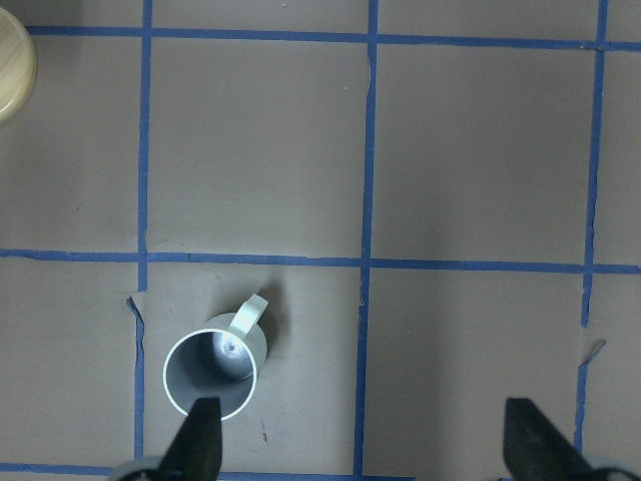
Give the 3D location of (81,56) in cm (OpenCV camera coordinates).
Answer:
(-26.0, -19.5, 49.3)

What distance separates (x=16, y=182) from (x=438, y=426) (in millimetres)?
529

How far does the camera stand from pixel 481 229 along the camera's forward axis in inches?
19.71

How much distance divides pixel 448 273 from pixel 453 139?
144 millimetres

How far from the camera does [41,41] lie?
1.615 ft

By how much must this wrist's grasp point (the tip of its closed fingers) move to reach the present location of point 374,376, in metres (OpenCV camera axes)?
(0.042, 0.091, 0.346)

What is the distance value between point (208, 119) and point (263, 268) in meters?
0.169

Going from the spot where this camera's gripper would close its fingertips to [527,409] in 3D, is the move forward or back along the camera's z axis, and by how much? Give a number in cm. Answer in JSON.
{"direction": "back", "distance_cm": 2.6}

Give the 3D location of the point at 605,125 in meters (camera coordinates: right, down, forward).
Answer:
(0.302, -0.123, 0.497)

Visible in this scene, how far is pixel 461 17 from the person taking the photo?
1.616 feet

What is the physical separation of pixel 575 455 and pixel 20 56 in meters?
0.566

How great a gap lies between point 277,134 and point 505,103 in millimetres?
246

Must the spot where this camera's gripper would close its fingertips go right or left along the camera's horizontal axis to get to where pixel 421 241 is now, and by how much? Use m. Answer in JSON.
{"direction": "right", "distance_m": 0.092}

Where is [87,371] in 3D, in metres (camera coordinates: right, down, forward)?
(-0.259, 0.144, 0.505)

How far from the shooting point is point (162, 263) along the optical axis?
1.644 ft

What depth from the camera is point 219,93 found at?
1.622 ft

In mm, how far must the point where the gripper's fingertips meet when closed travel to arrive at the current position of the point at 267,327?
353

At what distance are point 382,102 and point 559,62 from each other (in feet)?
0.638

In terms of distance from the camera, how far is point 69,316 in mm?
502

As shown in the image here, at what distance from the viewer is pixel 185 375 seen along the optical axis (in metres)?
0.444

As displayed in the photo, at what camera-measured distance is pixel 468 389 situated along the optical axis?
507 millimetres

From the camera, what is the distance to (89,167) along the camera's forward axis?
0.497 meters
